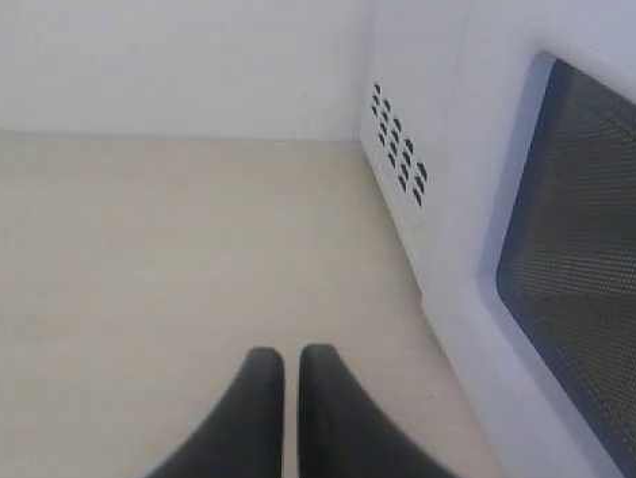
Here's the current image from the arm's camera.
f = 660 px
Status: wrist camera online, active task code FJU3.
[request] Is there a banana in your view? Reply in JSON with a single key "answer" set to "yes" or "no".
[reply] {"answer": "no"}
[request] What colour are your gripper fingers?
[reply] Your question is about my gripper fingers, and they are black.
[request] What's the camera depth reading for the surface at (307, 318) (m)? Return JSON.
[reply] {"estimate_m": 0.437}
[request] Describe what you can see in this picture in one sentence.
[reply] Two dark gripper fingers point over an empty beige surface, with a plain pale wall behind and, on the right, a white panel with small vent holes and a dark mesh-like window.
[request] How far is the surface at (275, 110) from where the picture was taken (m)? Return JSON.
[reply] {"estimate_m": 0.658}
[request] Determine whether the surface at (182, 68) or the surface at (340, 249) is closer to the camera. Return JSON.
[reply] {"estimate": "surface at (340, 249)"}
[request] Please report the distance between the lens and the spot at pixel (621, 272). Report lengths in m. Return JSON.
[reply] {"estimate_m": 0.253}
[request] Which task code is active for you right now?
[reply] The active task code is FJU3.
